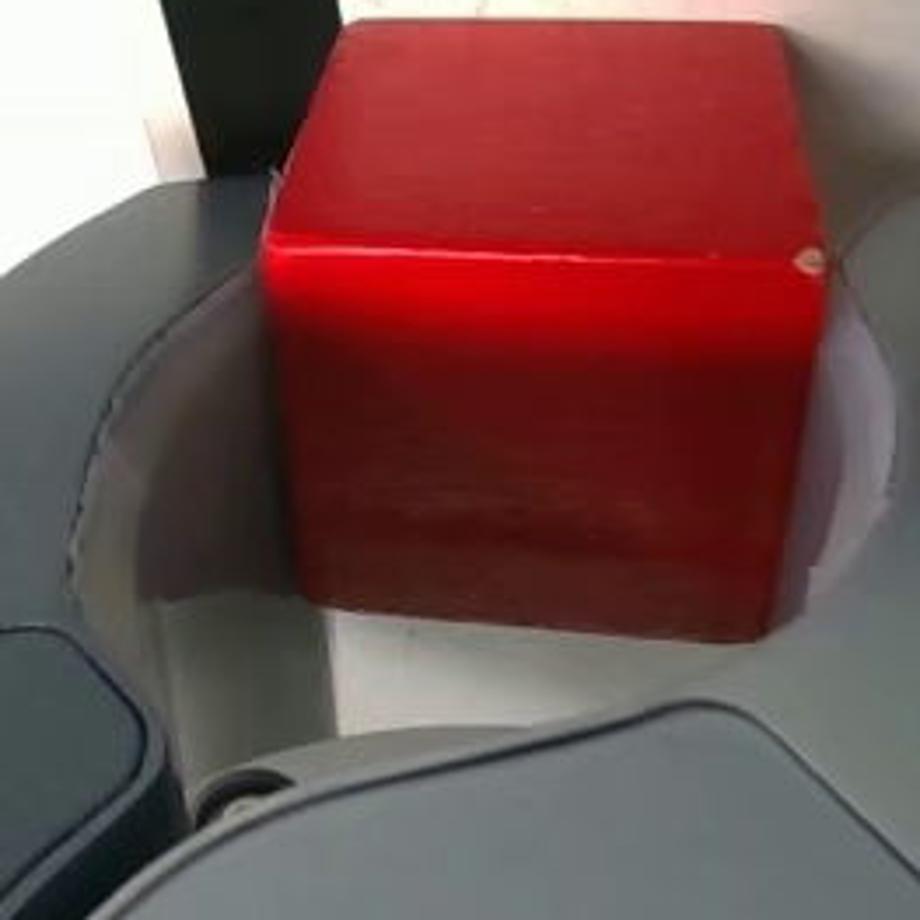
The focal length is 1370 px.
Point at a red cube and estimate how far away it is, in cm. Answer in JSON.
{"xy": [543, 236], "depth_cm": 9.8}
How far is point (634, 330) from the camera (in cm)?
9.7
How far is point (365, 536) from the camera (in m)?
0.11
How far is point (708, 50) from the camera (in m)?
0.12
